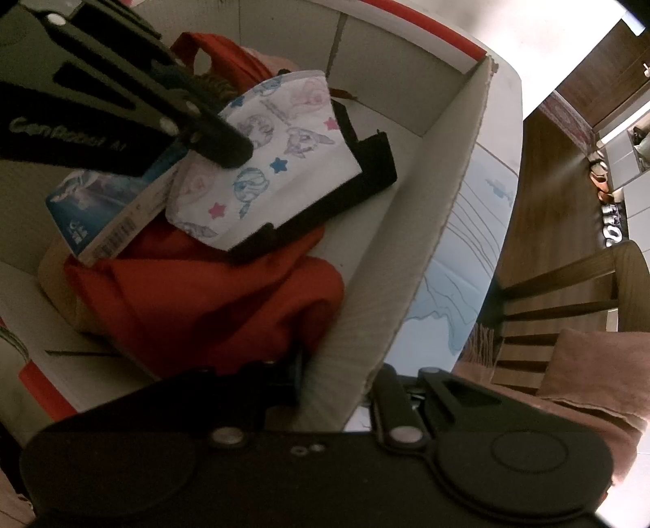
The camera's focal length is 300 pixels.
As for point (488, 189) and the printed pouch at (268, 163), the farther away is point (488, 189).
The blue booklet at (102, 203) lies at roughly 10.5 cm from the camera.
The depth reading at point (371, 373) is 7.5 cm.
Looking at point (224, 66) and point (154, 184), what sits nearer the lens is point (154, 184).
